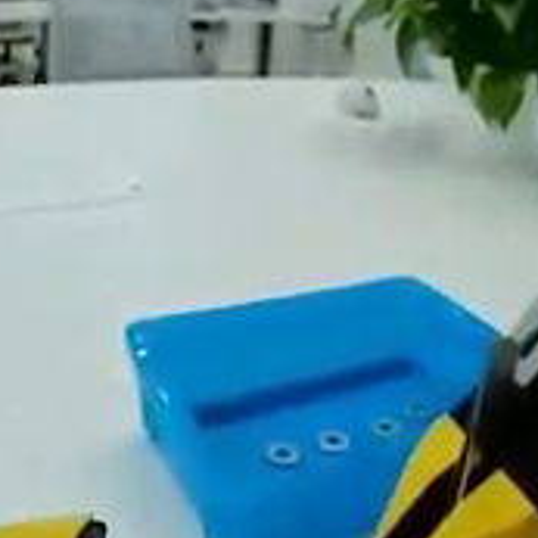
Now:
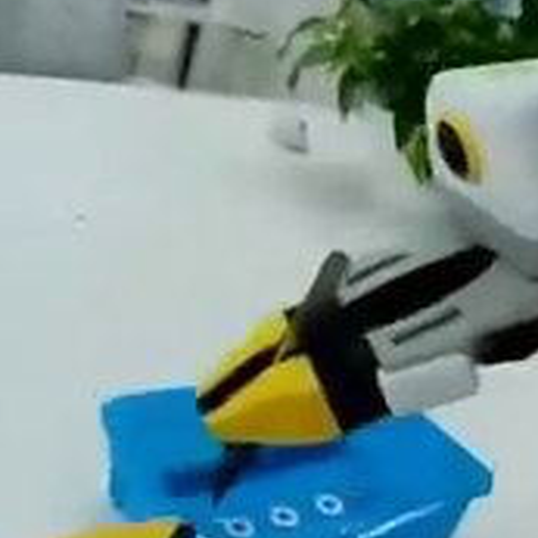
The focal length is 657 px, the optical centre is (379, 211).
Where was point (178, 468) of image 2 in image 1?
[211, 399]
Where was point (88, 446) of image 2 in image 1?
[119, 386]
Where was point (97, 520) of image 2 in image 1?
[134, 457]
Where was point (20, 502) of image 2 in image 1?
[54, 443]
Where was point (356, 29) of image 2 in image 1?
out of view
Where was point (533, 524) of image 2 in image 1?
out of view
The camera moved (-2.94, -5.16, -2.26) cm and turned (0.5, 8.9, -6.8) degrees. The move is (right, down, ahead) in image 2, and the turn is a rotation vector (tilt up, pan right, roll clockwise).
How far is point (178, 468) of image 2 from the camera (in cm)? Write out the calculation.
In image 1: (211, 399)
Lens distortion: too large to triangulate
Estimated depth ≈ 31.9 cm
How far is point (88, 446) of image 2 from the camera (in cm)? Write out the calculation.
In image 1: (119, 386)
Lens distortion: too large to triangulate
Estimated depth ≈ 32.0 cm
